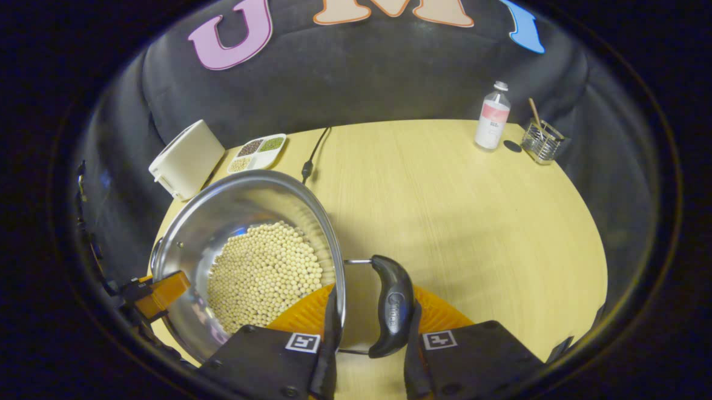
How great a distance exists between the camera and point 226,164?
1.491 feet

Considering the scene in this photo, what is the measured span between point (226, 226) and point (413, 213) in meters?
0.285

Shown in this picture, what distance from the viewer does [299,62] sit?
329mm

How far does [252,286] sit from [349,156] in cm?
33.8

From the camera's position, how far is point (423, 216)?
0.962 feet

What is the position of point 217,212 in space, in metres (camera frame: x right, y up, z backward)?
(-0.185, -0.017, -0.211)

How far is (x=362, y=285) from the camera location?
0.759 ft

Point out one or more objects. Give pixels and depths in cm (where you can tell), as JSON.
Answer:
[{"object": "clear bottle", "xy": [492, 116]}, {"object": "pot", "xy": [244, 246], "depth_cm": 22.0}, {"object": "black cable", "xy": [313, 152]}, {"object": "wire holder", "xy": [540, 141]}]

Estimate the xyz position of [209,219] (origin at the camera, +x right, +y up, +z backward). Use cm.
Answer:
(-20.0, -2.9, -20.8)

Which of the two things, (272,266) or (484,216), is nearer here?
(272,266)

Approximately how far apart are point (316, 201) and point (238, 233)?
16.7cm

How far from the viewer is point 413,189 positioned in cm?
33.1

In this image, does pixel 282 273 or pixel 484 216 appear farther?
pixel 484 216

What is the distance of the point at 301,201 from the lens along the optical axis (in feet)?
0.549

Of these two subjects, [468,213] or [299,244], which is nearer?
[299,244]

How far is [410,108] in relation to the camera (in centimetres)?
46.2

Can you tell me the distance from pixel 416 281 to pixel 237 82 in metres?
0.597

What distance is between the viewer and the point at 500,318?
0.159 meters
